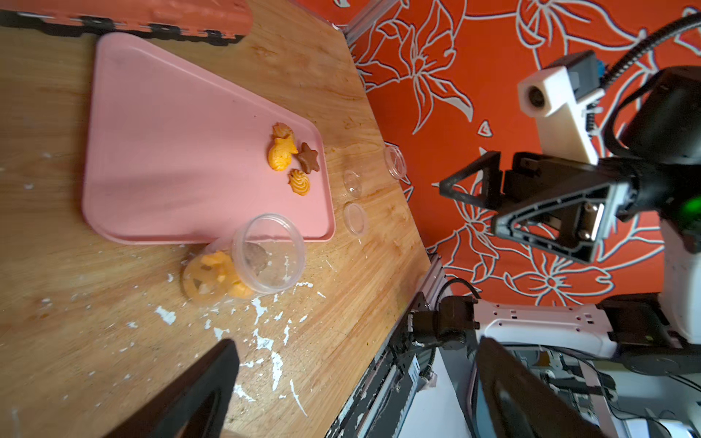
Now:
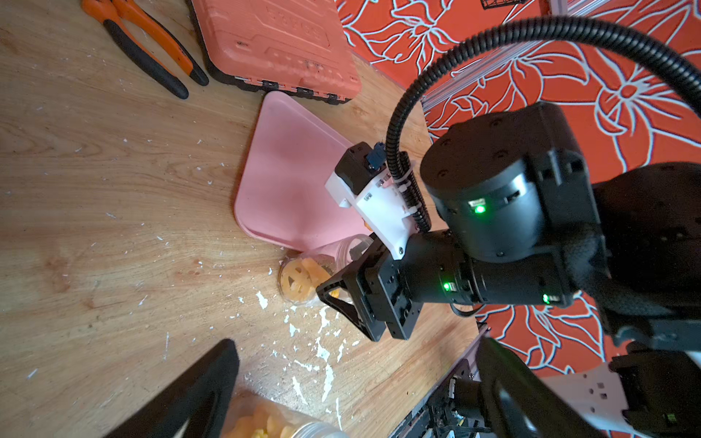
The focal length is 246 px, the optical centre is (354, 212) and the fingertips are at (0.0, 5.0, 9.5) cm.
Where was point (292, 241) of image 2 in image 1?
[192, 234]
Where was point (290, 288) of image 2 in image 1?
[199, 292]
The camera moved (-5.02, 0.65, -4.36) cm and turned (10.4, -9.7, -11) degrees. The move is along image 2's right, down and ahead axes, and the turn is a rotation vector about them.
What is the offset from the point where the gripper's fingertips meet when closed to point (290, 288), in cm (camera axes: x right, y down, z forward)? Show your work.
In image 1: (199, 292)
Lens distortion: small
Corrected for the turn = (199, 292) rotated by (-10.4, 9.7, 11) degrees = (228, 307)
Disparity in x = 228 - 290 = -62 px
Pixels from centre = 228 - 354 = -126 px
Depth = (focal length * move right - pixels from centre * move ahead) / disparity = (246 * (-5.02) - (-126) * (-4.36)) / (-62) = (-1234.92 - 549.36) / (-62) = -1784.28 / (-62) = 28.8 cm
Right of the camera ~ -7.5 cm
Down from the camera ~ 8.4 cm
From the fingertips = (right, down, depth) - fingertips = (-7.5, 8.4, 28.8) - (0.0, 5.0, 9.5) = (-7.5, 3.4, 19.3) cm
Between the fingers? no
